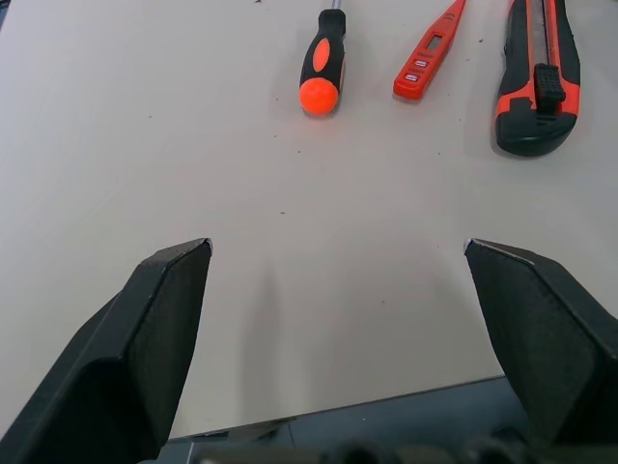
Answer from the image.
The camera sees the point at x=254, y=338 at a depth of 6.3 in.
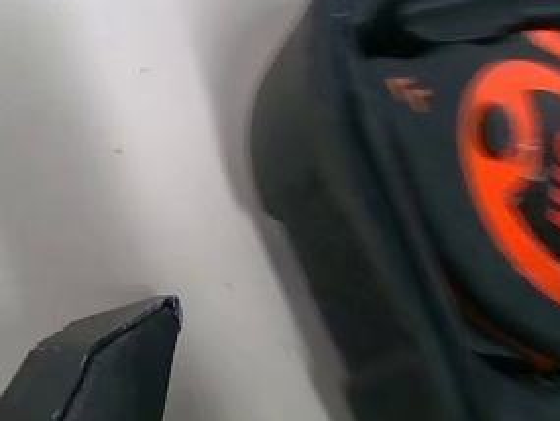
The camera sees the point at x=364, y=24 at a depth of 4.4 in.
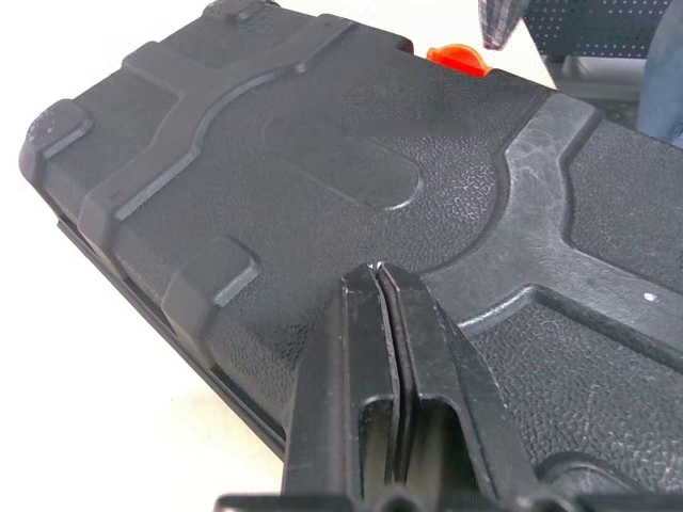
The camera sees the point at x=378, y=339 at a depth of 2.7 in.
